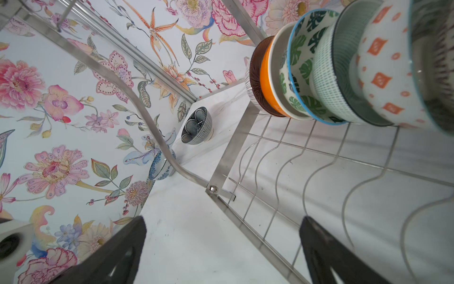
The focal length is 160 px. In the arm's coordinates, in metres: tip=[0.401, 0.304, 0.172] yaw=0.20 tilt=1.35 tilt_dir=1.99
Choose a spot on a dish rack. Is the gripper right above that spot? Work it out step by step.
Dish rack: at (267, 215)
Going straight down, the gripper lands at: (318, 261)
Offset right in the picture ≈ -0.050 m
Offset up in the picture ≈ 0.059 m
Picture right, in the arm's axes = (cos(yaw), sin(yaw)) = (cos(0.20), sin(0.20)) = (0.980, 0.199)
Picture up, in the arm's axes = (-sin(yaw), cos(yaw)) = (-0.199, 0.980)
Move = offset right × picture right + offset up × picture up = -0.050 × (0.980, 0.199) + 0.059 × (-0.199, 0.980) = (-0.061, 0.048) m
New position = tip + move = (0.401, 0.304) + (-0.061, 0.048) = (0.340, 0.352) m
Length of the move = √((-0.061)² + 0.048²) = 0.078 m
Lined up (within 0.02 m)? 0.078 ≥ 0.02, so no
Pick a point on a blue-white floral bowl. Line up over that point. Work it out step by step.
Blue-white floral bowl: at (161, 170)
Going straight down, the gripper lands at: (318, 261)
Offset right in the picture ≈ -0.342 m
Offset up in the picture ≈ 0.246 m
Picture right, in the arm's axes = (cos(yaw), sin(yaw)) = (cos(0.20), sin(0.20)) = (0.980, 0.199)
Picture up, in the arm's axes = (-sin(yaw), cos(yaw)) = (-0.199, 0.980)
Move = offset right × picture right + offset up × picture up = -0.342 × (0.980, 0.199) + 0.246 × (-0.199, 0.980) = (-0.384, 0.173) m
New position = tip + move = (0.401, 0.304) + (-0.384, 0.173) = (0.017, 0.477) m
Length of the move = √((-0.384)² + 0.173²) = 0.421 m
Lined up before the move (within 0.02 m)? 0.421 ≥ 0.02, so no
